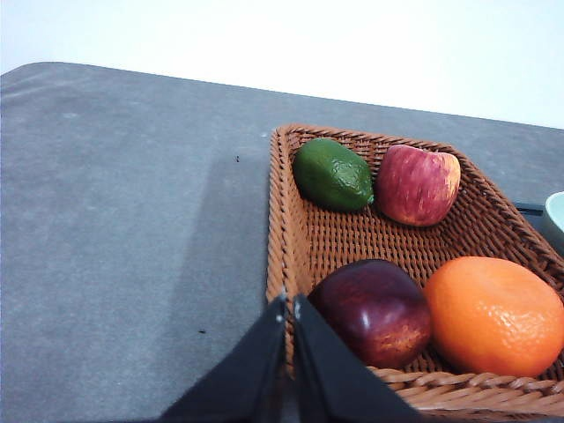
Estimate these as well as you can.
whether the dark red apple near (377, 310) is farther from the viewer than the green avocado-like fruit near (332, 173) No.
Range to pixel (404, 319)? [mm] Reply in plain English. The distance from the camera to pixel (404, 319) is 202 mm.
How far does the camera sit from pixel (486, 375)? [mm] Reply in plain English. From the lens, pixel (486, 375) is about 179 mm away.
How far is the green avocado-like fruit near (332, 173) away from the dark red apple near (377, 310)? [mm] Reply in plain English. The dark red apple near (377, 310) lies at a distance from the green avocado-like fruit near (332, 173) of about 172 mm.
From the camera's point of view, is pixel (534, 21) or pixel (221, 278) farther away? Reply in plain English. Of pixel (221, 278) and pixel (534, 21), the more remote from the camera is pixel (534, 21).
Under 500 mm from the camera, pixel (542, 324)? Yes.
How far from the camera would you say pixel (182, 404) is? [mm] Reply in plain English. Relative to the camera, pixel (182, 404) sits at a depth of 72 mm.
